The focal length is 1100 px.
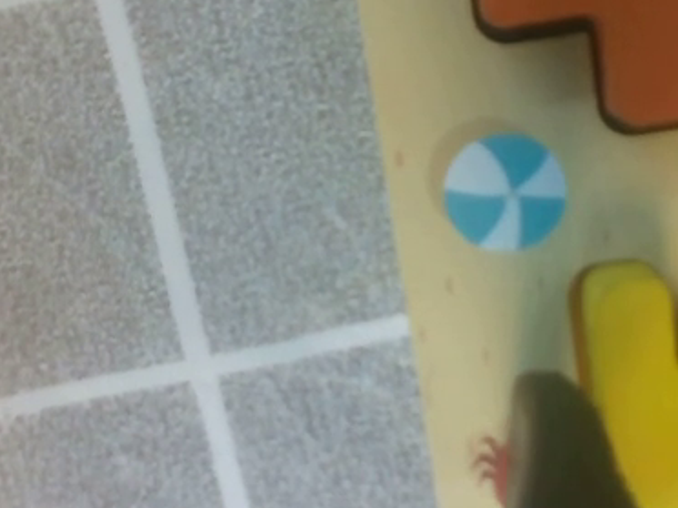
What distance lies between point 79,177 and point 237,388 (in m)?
0.032

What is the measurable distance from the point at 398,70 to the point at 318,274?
27 mm

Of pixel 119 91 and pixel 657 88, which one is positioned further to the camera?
pixel 119 91

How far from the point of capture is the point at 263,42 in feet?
0.418

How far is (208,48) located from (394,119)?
0.081 ft

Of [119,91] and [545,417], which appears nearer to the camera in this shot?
[545,417]

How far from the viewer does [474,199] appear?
120 millimetres

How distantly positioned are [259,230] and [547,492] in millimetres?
55

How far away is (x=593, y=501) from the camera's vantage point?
0.281 feet

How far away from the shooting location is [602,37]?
0.110m

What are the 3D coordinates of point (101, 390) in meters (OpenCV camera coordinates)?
(-0.030, 0.017, 0.137)

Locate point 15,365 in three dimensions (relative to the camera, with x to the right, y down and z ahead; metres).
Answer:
(-0.040, 0.014, 0.137)

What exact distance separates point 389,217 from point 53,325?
0.143 ft

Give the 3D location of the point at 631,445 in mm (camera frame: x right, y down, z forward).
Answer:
(29, 19, 111)

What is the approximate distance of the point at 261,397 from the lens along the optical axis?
13.5 cm

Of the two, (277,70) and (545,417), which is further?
(277,70)

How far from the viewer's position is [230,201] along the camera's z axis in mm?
131

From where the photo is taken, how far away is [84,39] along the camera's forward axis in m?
0.129

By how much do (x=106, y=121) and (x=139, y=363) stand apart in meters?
0.030

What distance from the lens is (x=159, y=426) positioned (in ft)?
0.449

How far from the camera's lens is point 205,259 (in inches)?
5.21
